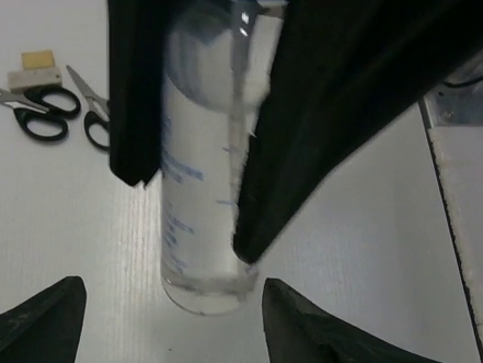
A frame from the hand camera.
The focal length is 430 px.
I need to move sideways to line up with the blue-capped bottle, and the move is 0.012 m right.
